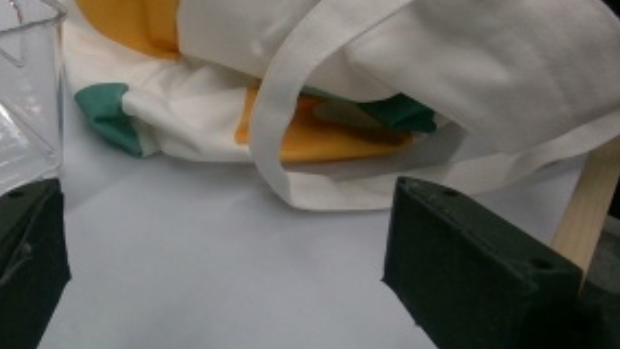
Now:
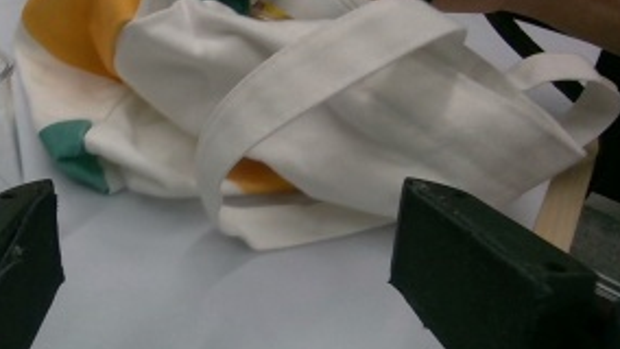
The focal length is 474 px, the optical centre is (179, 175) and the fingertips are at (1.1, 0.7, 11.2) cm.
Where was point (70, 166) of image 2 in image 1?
[106, 127]
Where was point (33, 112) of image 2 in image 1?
[69, 76]
